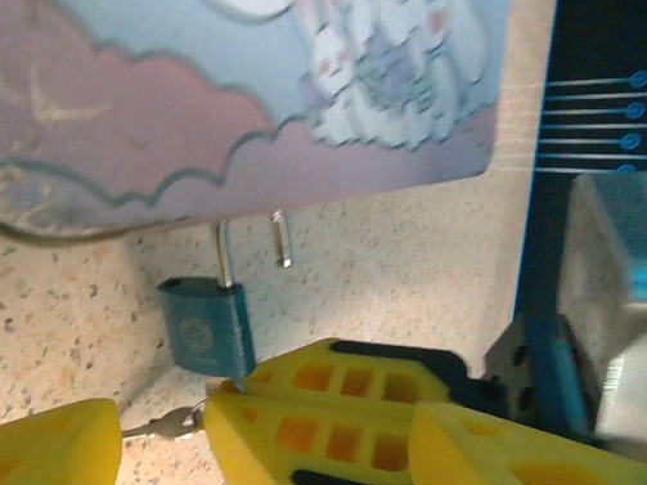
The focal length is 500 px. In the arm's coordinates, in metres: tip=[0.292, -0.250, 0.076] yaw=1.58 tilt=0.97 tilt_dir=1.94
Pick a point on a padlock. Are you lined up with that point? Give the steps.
Padlock: at (203, 308)
Going straight down, the gripper lands at: (61, 344)
Error right in the image ~ 0.019 m
Error up in the image ~ 0.012 m
Image right, in the arm's axes = (cos(yaw), sin(yaw)) = (cos(1.58), sin(1.58)) = (-0.009, 1.000)
Image up, in the arm's axes = (-sin(yaw), cos(yaw)) = (-1.000, -0.009)
Move = error right * image right + error up * image up = 0.019 * (-0.009, 1.000) + 0.012 * (-1.000, -0.009) = (-0.012, 0.019) m
Target = tip + move = (0.292, -0.250) + (-0.012, 0.019) = (0.280, -0.231) m
Distance to move = sqrt((-0.012)**2 + 0.019**2) = 0.022 m
Lined up (within 0.02 m)? 0.022 >= 0.02, so no
